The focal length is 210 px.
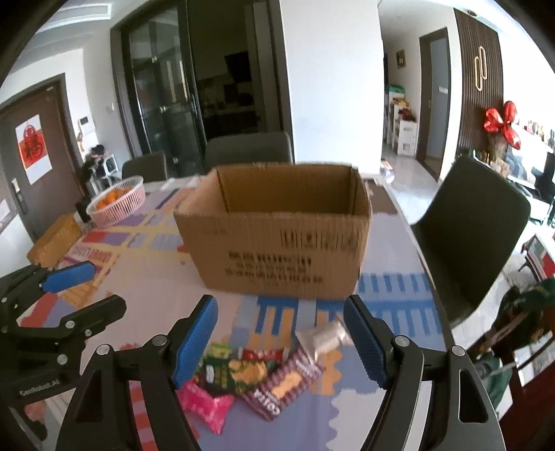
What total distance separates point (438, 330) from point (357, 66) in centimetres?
138.5

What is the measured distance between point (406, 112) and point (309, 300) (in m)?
3.755

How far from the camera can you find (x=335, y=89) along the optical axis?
1.054 metres

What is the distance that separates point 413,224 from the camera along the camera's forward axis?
2.510ft

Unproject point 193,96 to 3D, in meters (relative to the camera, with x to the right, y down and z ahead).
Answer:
(-0.684, -1.108, 1.294)

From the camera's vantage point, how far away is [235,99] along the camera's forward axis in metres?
3.031

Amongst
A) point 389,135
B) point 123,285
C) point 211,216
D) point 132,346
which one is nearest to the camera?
point 211,216

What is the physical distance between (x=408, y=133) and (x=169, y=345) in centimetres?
378.0

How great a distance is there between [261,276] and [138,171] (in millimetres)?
969

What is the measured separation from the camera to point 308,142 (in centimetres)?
131.9

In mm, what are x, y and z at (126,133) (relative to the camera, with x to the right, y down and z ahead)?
(-1467, -1005, 1459)

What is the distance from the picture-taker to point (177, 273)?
372mm

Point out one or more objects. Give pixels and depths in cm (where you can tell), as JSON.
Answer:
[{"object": "yellow padded packet", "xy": [56, 241]}, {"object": "silver-grey pouch", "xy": [323, 338], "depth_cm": 23.3}, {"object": "open cardboard box", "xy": [278, 239], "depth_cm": 23.3}, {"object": "pink packet", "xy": [205, 404], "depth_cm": 17.2}, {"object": "purple biscuit packet", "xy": [281, 385], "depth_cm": 19.8}]

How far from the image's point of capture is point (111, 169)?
1620mm

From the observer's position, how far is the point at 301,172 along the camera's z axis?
327 mm

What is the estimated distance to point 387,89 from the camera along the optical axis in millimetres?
2848

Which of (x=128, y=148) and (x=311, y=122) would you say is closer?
(x=311, y=122)

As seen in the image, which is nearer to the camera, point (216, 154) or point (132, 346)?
point (132, 346)
